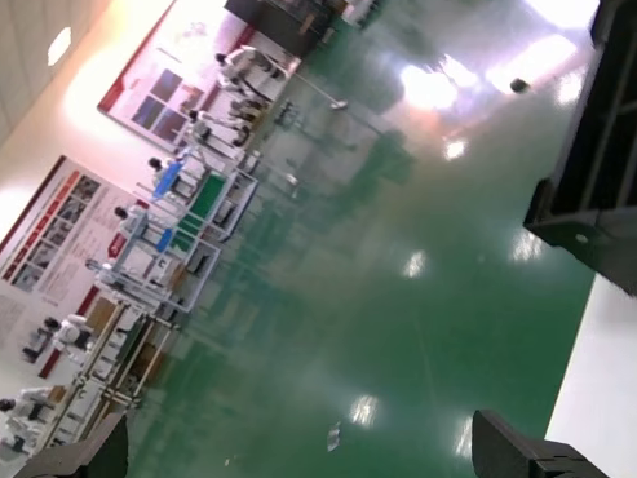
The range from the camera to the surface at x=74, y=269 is 662.7 centimeters.
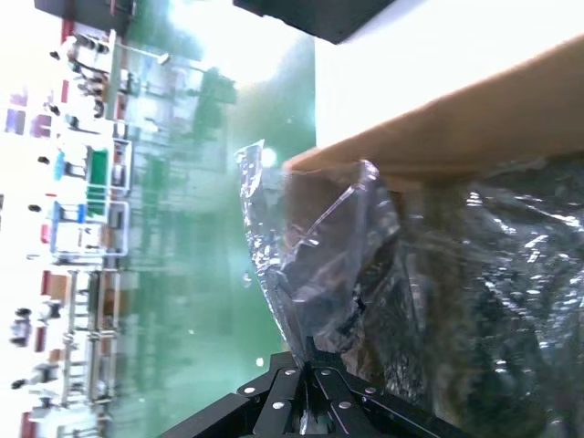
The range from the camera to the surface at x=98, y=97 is 411.8 centimeters.
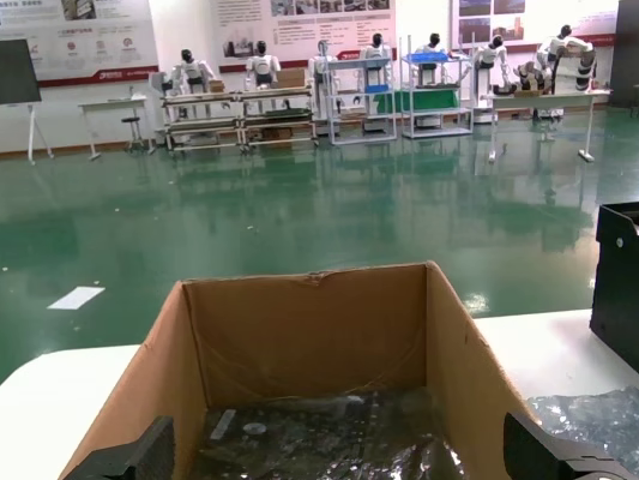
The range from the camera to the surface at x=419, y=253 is 284.0 centimeters.
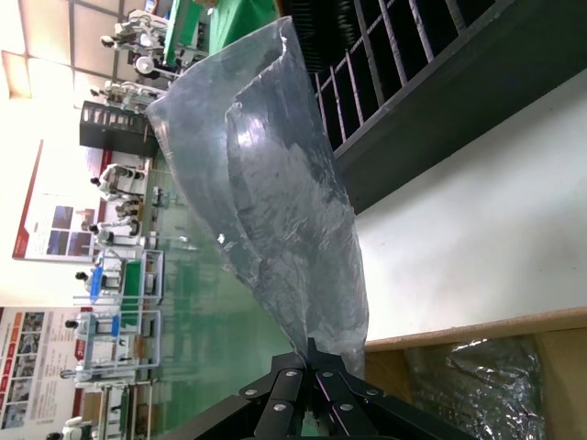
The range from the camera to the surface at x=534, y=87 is 38.2 centimeters.
